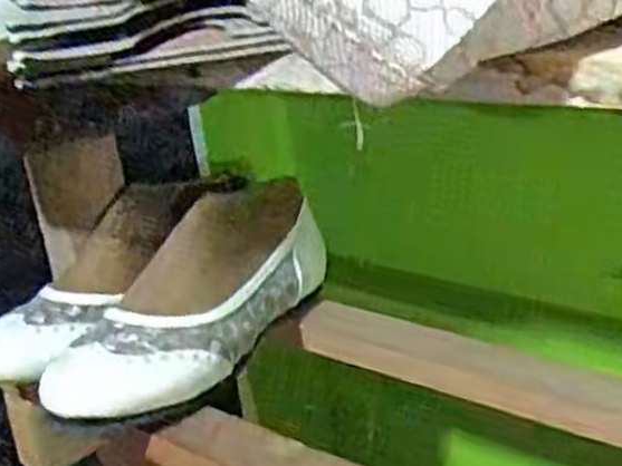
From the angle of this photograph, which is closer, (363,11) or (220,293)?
(363,11)

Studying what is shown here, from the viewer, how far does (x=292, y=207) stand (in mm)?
608

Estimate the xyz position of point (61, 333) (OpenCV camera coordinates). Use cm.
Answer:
(-15.4, 6.2, 53.2)

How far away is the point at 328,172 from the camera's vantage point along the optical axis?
86.4 cm

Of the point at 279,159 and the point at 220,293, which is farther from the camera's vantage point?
the point at 279,159

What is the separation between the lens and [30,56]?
37.1 centimetres

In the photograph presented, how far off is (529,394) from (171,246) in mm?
237

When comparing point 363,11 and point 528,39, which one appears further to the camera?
point 528,39

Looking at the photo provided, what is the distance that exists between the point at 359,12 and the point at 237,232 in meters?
0.329

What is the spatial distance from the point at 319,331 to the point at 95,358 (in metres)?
0.169

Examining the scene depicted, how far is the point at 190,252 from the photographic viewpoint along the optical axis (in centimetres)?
52.6

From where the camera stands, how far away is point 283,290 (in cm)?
56.8

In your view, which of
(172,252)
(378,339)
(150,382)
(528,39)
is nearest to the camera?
(528,39)

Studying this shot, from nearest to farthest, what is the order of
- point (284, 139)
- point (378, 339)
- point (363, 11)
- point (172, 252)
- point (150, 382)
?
point (363, 11)
point (150, 382)
point (172, 252)
point (378, 339)
point (284, 139)

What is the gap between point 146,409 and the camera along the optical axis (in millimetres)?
474

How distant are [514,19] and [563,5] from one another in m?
0.016

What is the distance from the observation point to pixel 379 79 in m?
0.248

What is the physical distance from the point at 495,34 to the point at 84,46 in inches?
7.42

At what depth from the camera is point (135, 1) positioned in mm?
355

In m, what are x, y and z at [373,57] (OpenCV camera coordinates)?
(0.018, -0.050, 0.242)

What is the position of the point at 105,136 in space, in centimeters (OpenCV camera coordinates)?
(-14.4, -6.8, 60.4)

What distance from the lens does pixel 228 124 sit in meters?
0.789

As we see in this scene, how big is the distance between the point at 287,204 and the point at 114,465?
0.251 m
